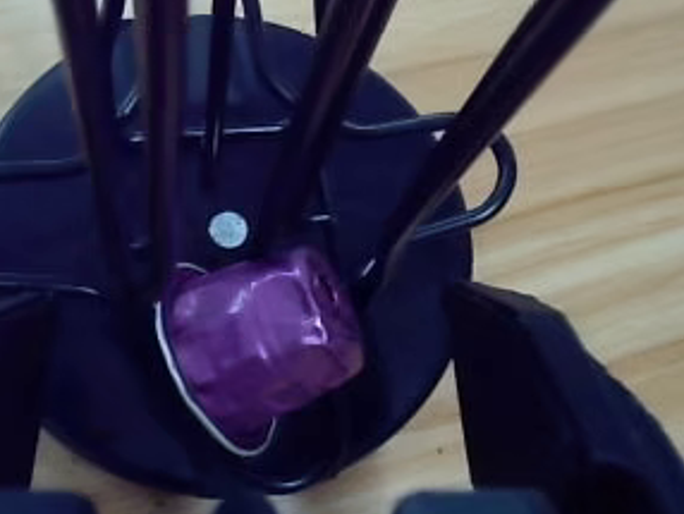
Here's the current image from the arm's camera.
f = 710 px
What's the actual width across the purple capsule seen at (259, 335)? I need it in centimeters.
3.1 centimeters
Camera distance of the purple capsule seen at (259, 335)? I need it in centimeters.
11.4 centimeters
